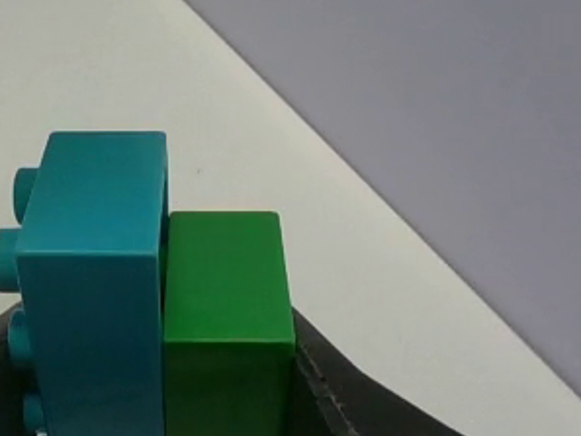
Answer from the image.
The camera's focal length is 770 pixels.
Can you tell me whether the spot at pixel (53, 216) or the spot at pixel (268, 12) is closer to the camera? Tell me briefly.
The spot at pixel (53, 216) is nearer the lens.
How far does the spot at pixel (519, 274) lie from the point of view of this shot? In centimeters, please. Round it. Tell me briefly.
It's roughly 63 cm from the lens.
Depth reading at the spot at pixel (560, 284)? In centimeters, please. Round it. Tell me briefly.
The depth is 61 cm.
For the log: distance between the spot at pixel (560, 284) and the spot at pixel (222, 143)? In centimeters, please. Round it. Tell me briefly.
About 28 cm.
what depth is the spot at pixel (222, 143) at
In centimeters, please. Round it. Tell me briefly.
I'd say 60 cm.
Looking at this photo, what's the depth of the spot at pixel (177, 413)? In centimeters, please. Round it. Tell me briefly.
The spot at pixel (177, 413) sits about 12 cm away.
